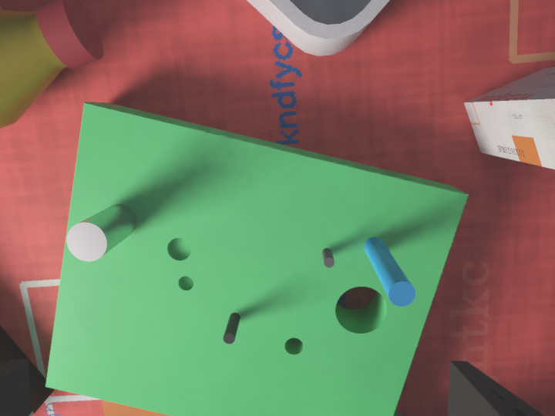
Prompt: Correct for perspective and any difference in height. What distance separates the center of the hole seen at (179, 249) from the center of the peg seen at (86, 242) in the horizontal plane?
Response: 3.2 cm

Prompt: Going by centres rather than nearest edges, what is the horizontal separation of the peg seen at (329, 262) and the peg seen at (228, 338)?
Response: 5.9 cm

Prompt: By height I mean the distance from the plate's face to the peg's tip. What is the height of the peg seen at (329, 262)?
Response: 1.5 cm

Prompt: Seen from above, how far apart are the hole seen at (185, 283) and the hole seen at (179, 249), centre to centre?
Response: 1.8 cm

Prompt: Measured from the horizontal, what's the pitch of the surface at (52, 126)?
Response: 0°

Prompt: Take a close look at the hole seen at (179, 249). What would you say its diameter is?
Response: 1.2 cm

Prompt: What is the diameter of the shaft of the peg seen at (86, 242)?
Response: 1.7 cm

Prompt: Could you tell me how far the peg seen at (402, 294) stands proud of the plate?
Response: 5.8 cm

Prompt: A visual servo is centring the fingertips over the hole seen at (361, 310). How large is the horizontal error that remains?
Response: 5.7 cm

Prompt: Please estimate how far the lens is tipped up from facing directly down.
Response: 13°

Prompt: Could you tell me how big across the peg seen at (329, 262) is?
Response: 0.5 cm

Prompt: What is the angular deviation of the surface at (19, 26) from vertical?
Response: 59°

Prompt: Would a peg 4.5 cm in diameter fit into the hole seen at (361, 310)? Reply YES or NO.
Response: NO

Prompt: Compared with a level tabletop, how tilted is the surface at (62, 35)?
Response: 17°

